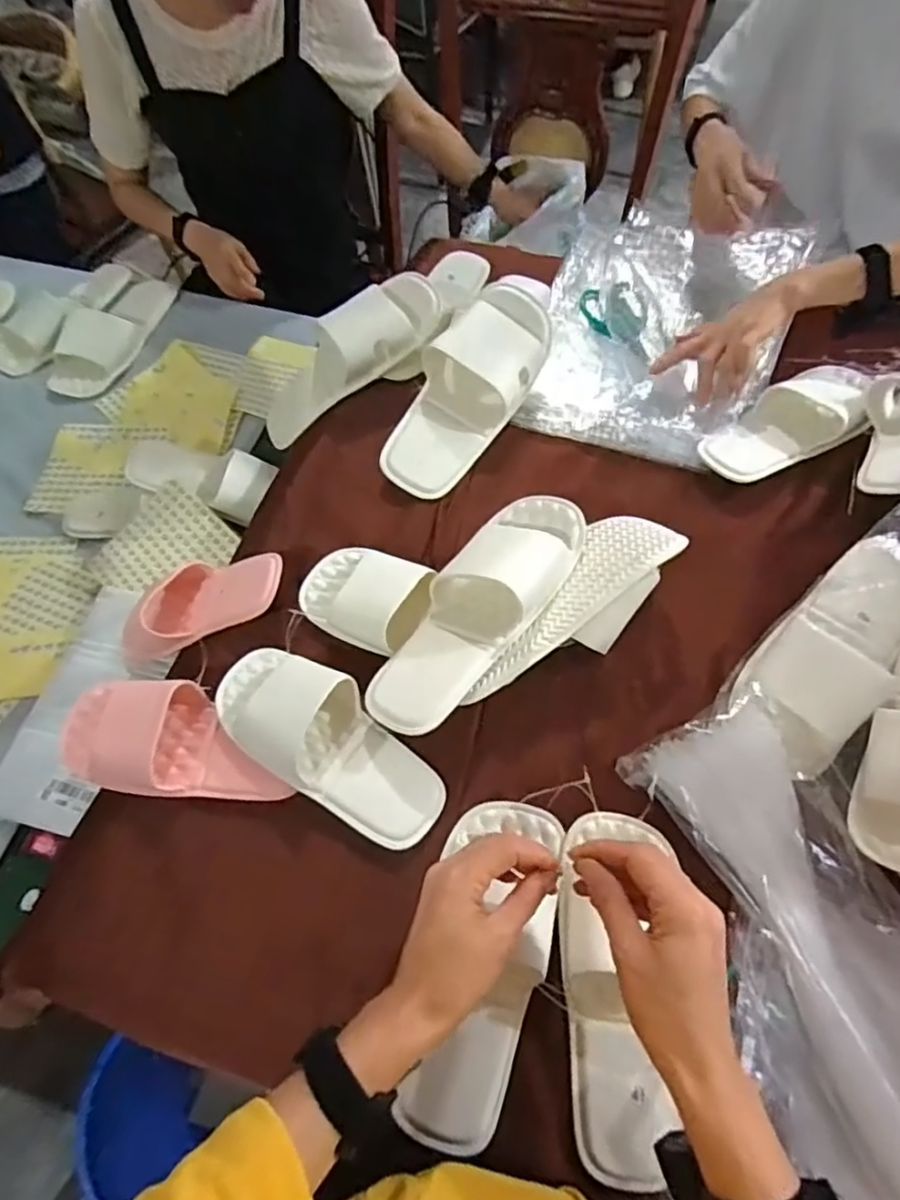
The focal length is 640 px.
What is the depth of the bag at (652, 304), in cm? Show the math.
Opposite edges: (673, 218), (608, 449)
Physical size across the line of sight ≈ 30.2 cm
Apparent size = √((673 - 608)² + (449 - 218)²) = 240 px
Depth = focal length · physical size / apparent size = 640 · 30.2 / 240 = 80.5 cm
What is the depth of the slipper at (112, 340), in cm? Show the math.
Opposite edges: (148, 280), (70, 398)
Physical size across the line of sight ≈ 23.0 cm
Apparent size = √((148 - 70)² + (398 - 280)²) = 141 px
Depth = focal length · physical size / apparent size = 640 · 23.0 / 141 = 104.4 cm
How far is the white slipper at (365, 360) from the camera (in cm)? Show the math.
Opposite edges: (266, 426), (442, 302)
Physical size across the line of sight ≈ 27.2 cm
Apparent size = √((442 - 266)² + (426 - 302)²) = 215 px
Depth = focal length · physical size / apparent size = 640 · 27.2 / 215 = 81.0 cm
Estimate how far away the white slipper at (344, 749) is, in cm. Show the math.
Opposite edges: (230, 667), (438, 817)
Physical size across the line of sight ≈ 22.8 cm
Apparent size = √((438 - 230)² + (817 - 667)²) = 256 px
Depth = focal length · physical size / apparent size = 640 · 22.8 / 256 = 57.0 cm
